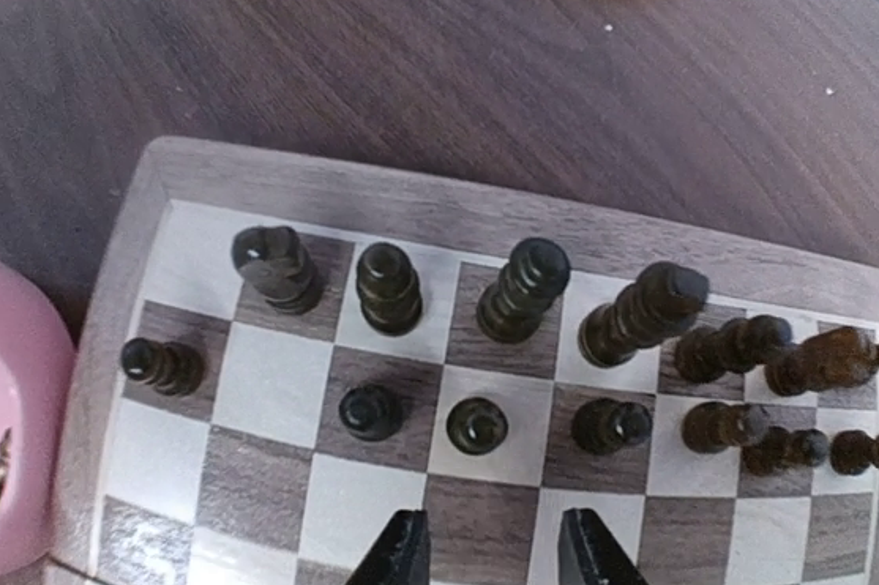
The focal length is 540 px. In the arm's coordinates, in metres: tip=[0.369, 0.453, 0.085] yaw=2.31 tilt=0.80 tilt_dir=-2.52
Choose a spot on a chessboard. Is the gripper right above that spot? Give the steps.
Chessboard: at (220, 506)
Where the gripper would land: (477, 513)
Error right in the image ~ -0.070 m
Error up in the image ~ -0.003 m
Image right, in the arm's axes = (cos(yaw), sin(yaw)) = (cos(2.31), sin(2.31)) = (-0.674, 0.739)
Image up, in the arm's axes = (-sin(yaw), cos(yaw)) = (-0.739, -0.674)
Move = error right * image right + error up * image up = -0.070 * (-0.674, 0.739) + (-0.003) * (-0.739, -0.674) = (0.049, -0.050) m
Goal = tip + move = (0.369, 0.453) + (0.049, -0.050) = (0.418, 0.403) m
Length of the move = sqrt(0.049**2 + (-0.050)**2) = 0.070 m
Lined up (within 0.02 m)? 0.070 >= 0.02, so no
